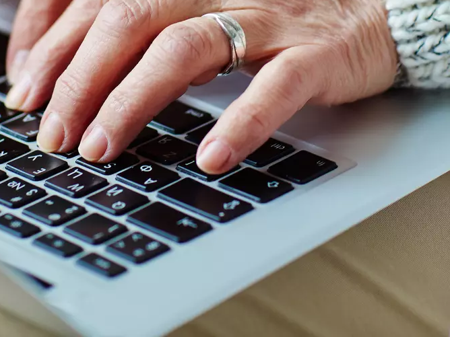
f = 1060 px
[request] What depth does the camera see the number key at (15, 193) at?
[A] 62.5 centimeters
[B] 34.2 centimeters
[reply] [B] 34.2 centimeters
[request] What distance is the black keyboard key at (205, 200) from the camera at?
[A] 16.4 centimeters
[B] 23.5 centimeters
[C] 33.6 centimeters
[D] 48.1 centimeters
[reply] [C] 33.6 centimeters
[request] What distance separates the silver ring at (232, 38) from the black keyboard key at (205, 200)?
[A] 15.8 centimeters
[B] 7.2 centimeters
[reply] [B] 7.2 centimeters
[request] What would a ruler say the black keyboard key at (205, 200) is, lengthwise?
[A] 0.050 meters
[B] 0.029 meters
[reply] [B] 0.029 meters
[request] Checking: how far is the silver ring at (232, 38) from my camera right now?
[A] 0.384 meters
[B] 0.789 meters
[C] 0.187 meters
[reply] [A] 0.384 meters
